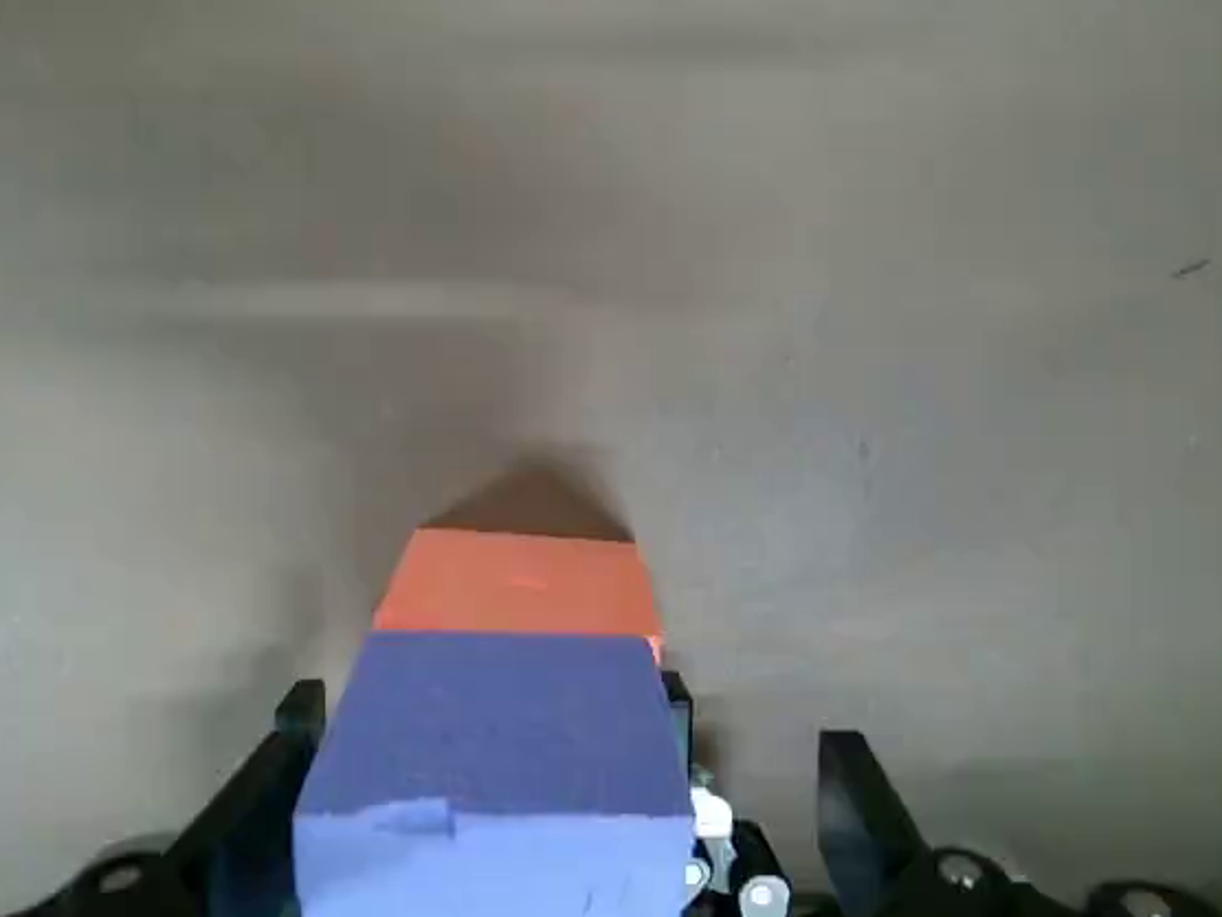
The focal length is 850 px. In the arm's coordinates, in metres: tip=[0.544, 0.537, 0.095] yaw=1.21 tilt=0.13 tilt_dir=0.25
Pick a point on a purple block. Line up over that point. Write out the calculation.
Purple block: pixel (493, 810)
Going straight down, the gripper lands at: (573, 737)
Error right in the picture ≈ -0.011 m
Error up in the picture ≈ 0.015 m (measured parallel to the ground, though from here the point appears below the landing spot)
Picture right, in the arm's axes = (cos(yaw), sin(yaw)) = (cos(1.21), sin(1.21)) = (0.353, 0.936)
Picture up, in the arm's axes = (-sin(yaw), cos(yaw)) = (-0.936, 0.353)
Move = error right × picture right + error up × picture up = -0.011 × (0.353, 0.936) + 0.015 × (-0.936, 0.353) = (-0.018, -0.005) m
Target = tip + move = (0.544, 0.537) + (-0.018, -0.005) = (0.526, 0.532) m
Distance to move = √((-0.018)² + (-0.005)²) = 0.019 m
Lined up already (within 0.02 m)? 0.019 < 0.02, so yes
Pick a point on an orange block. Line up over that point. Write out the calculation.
Orange block: pixel (458, 579)
Going straight down, the gripper lands at: (573, 737)
Error right in the picture ≈ -0.025 m
Error up in the picture ≈ 0.013 m
Picture right, in the arm's axes = (cos(yaw), sin(yaw)) = (cos(1.21), sin(1.21)) = (0.353, 0.936)
Picture up, in the arm's axes = (-sin(yaw), cos(yaw)) = (-0.936, 0.353)
Move = error right × picture right + error up × picture up = -0.025 × (0.353, 0.936) + 0.013 × (-0.936, 0.353) = (-0.021, -0.019) m
Target = tip + move = (0.544, 0.537) + (-0.021, -0.019) = (0.523, 0.518) m
Distance to move = √((-0.021)² + (-0.019)²) = 0.028 m
Lined up already (within 0.02 m)? 0.028 ≥ 0.02, so no
